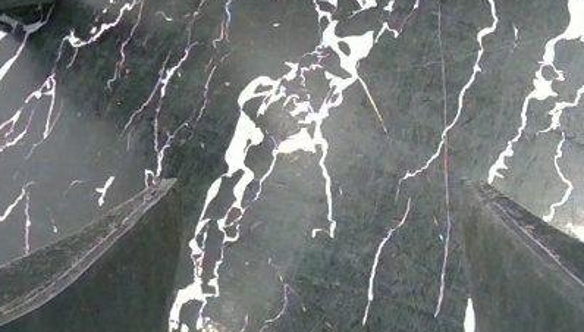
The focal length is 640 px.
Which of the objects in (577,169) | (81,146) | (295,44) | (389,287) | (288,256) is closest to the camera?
(577,169)

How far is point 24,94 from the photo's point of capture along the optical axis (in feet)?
1.300

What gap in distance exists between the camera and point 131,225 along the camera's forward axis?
0.377ft

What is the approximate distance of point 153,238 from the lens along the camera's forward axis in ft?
0.417

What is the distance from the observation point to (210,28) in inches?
13.43

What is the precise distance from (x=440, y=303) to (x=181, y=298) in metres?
0.121

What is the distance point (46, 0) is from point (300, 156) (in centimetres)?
21.6

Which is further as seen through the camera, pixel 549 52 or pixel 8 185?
pixel 8 185

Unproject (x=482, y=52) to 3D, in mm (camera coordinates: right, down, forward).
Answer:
(82, -49, 266)

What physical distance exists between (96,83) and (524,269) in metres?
0.314

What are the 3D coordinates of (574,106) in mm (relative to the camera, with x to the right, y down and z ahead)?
(111, -23, 242)

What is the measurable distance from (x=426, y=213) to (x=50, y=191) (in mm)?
214

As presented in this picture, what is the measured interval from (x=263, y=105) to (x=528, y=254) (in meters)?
0.223

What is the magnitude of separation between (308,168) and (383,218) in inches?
1.71

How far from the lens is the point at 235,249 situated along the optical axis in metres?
0.295

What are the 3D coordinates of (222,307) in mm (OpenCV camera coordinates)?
(-30, 62, 290)

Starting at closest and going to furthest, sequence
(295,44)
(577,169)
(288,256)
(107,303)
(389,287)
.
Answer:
(107,303) → (577,169) → (389,287) → (288,256) → (295,44)

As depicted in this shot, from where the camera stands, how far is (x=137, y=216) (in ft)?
0.394

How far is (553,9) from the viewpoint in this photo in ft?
0.841

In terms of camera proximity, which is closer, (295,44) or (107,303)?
(107,303)

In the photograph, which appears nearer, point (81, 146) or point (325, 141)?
point (325, 141)

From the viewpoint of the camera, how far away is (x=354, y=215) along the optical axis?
27.3cm

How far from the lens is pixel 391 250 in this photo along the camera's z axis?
0.261 meters
